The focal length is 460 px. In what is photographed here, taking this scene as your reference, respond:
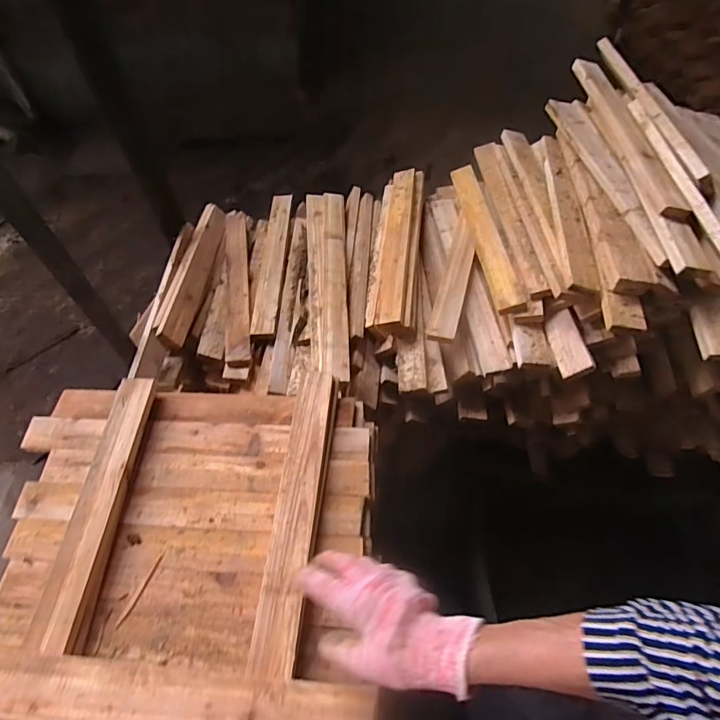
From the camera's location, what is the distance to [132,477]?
2.276 ft

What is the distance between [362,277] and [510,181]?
0.391 metres

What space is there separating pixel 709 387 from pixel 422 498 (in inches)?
27.11

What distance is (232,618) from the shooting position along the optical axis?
1.925 feet

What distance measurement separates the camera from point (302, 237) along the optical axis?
1131mm

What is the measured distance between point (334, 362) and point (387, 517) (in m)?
0.566

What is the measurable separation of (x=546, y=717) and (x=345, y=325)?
25.75 inches

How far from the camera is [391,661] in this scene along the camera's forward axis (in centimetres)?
40.4

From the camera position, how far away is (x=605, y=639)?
0.344 m

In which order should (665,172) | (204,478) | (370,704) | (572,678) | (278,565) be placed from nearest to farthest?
1. (572,678)
2. (370,704)
3. (278,565)
4. (204,478)
5. (665,172)

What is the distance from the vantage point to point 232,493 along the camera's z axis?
669 millimetres

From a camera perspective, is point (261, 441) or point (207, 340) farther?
point (207, 340)

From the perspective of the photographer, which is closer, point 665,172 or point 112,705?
point 112,705

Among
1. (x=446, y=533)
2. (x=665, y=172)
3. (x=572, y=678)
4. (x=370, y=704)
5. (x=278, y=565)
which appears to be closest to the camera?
(x=572, y=678)

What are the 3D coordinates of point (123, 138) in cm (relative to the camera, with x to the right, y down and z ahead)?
(-48.6, -45.4, 91.4)

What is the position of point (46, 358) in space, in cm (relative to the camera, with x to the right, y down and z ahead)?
(-111.2, -0.9, 161.5)

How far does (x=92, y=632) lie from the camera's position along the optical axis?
1.922ft

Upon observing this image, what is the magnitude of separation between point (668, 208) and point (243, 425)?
2.526 ft

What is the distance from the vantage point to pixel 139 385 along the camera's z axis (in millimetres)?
726

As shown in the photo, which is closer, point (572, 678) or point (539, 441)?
point (572, 678)

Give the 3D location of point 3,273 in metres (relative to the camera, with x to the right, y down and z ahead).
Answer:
(-1.438, -0.350, 1.818)

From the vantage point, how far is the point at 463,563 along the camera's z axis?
46.97 inches

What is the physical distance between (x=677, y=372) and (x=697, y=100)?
1.965 metres
